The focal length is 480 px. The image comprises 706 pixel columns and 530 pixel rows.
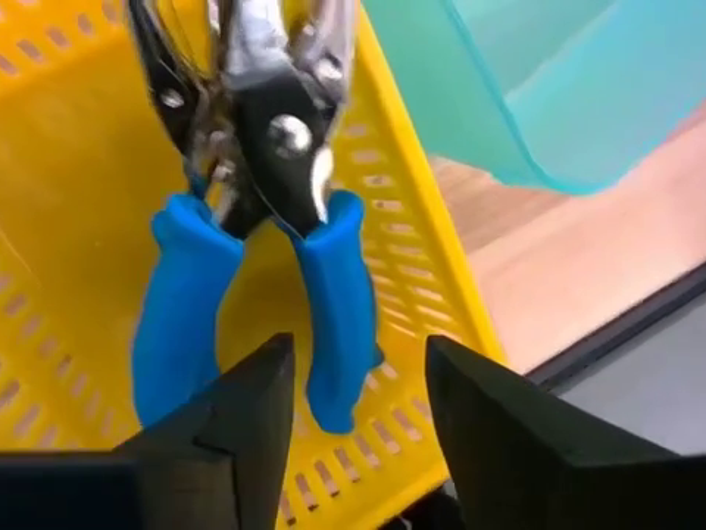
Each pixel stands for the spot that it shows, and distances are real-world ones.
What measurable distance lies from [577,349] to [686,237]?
74mm

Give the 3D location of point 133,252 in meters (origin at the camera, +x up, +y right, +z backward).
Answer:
(0.004, -0.069, -0.145)

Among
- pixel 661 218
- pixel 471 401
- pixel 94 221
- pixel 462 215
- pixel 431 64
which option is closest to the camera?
pixel 471 401

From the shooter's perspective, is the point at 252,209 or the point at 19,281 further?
the point at 19,281

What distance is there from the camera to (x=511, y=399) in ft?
0.244

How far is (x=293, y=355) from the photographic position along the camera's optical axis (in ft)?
0.317

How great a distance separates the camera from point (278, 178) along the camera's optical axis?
92 millimetres

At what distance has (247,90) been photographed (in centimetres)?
8.5

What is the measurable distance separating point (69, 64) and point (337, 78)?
8.7cm

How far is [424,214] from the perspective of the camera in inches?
4.53

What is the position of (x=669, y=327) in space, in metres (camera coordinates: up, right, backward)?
(-0.031, 0.154, -0.242)

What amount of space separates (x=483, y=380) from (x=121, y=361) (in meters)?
0.121

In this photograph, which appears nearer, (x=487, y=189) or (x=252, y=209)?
(x=252, y=209)

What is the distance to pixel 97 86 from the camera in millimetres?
130

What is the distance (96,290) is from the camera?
144 mm

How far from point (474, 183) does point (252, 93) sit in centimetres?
11.8

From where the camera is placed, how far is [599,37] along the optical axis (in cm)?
18.8
